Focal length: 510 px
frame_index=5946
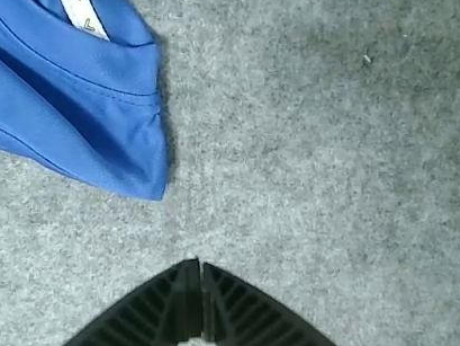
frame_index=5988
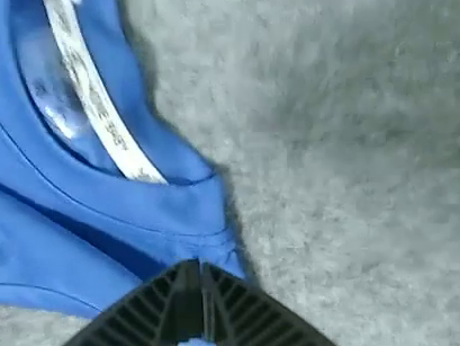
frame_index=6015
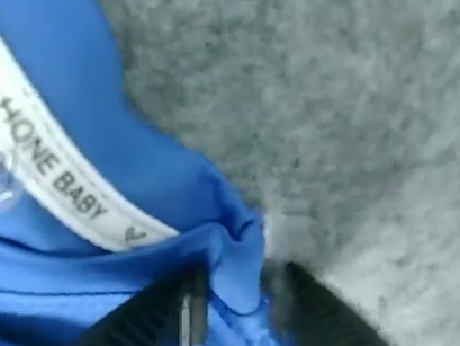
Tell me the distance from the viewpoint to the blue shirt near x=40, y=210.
Around 0.101 m
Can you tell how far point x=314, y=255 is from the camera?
Around 0.122 m
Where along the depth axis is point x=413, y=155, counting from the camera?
Around 0.112 m
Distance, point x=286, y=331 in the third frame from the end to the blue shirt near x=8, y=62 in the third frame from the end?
Around 0.169 m
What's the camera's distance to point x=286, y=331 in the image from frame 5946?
Around 0.101 m
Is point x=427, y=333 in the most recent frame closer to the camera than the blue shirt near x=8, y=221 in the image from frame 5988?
Yes
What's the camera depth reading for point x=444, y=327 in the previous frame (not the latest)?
Around 0.183 m
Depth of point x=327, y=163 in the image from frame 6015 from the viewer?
Around 0.111 m
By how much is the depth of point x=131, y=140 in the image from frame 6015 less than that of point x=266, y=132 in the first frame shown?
0.117 m
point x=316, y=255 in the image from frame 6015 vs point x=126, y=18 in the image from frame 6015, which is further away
Point x=316, y=255 in the image from frame 6015
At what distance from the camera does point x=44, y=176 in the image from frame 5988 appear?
Around 0.188 m
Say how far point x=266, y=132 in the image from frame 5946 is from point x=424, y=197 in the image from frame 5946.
Around 0.075 m
